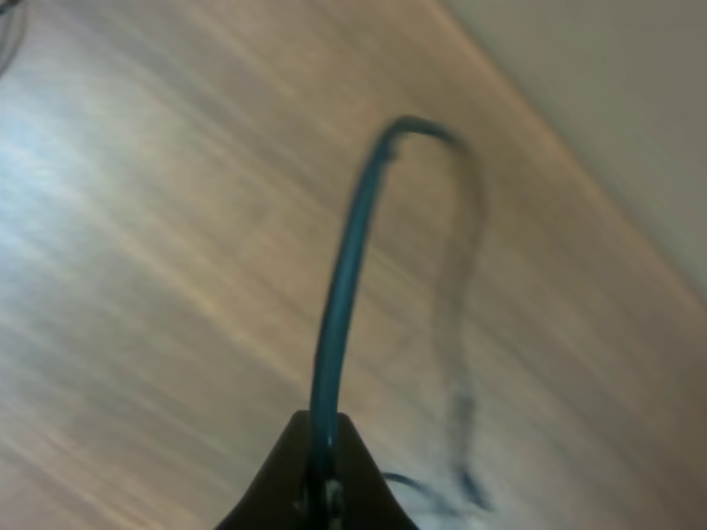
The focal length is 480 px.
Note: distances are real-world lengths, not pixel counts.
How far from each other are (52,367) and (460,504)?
0.362 metres

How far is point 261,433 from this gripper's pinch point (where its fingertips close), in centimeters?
30.0

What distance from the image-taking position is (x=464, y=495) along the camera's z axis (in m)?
0.444

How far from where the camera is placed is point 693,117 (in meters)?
0.445

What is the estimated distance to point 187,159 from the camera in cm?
36.5

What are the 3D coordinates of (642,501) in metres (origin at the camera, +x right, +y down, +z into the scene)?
(0.319, 0.261, 0.540)

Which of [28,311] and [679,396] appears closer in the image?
[28,311]

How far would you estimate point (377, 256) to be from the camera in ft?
1.404

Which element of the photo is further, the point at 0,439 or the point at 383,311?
the point at 383,311

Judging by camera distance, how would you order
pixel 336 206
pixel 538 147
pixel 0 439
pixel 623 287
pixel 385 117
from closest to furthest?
pixel 0 439, pixel 336 206, pixel 385 117, pixel 538 147, pixel 623 287

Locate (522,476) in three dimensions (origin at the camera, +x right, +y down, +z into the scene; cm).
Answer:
(16.4, 20.7, 47.4)

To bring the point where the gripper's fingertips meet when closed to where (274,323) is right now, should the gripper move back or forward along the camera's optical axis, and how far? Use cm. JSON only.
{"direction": "forward", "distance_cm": 28.8}

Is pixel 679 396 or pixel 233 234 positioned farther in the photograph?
pixel 679 396

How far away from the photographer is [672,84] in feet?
1.417

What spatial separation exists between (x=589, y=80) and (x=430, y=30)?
161mm

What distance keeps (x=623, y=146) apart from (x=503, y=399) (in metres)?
0.291

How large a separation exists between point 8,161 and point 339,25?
0.962 ft

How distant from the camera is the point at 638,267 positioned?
0.570m

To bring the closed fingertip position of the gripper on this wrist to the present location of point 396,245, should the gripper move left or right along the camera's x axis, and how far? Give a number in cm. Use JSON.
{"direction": "right", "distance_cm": 4.5}

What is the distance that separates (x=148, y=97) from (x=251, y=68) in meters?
0.089

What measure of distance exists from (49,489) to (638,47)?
1.883 feet

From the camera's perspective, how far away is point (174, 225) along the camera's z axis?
0.357 meters

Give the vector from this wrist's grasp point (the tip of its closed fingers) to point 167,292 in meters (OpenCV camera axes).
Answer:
(-0.133, -0.014, 0.255)

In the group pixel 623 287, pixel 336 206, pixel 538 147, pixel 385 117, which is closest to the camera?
pixel 336 206

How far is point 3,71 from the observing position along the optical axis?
0.317 m

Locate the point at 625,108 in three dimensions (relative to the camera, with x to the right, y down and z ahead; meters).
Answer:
(0.263, -0.152, 0.476)

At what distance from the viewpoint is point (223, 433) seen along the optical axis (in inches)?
14.12
